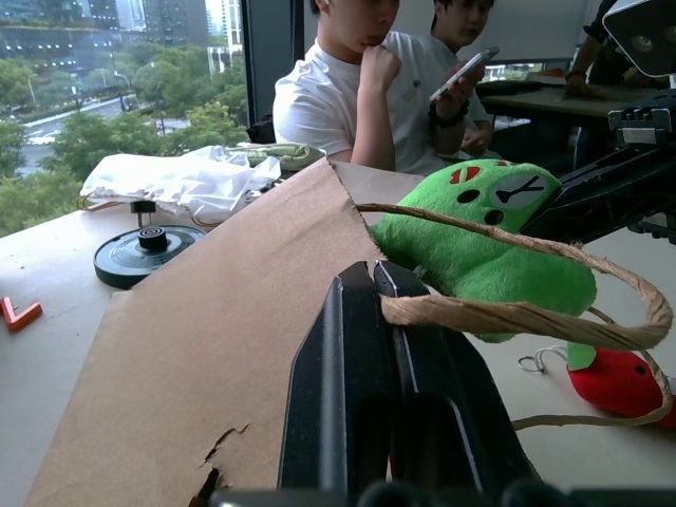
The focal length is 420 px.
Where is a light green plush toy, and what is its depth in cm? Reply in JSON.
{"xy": [466, 264], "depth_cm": 14.9}
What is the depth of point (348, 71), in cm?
89.4
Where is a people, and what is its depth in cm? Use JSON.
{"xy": [353, 100], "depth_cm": 90.1}
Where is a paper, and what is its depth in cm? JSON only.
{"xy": [193, 351], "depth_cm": 14.8}
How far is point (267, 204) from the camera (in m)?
0.189
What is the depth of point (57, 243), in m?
0.501
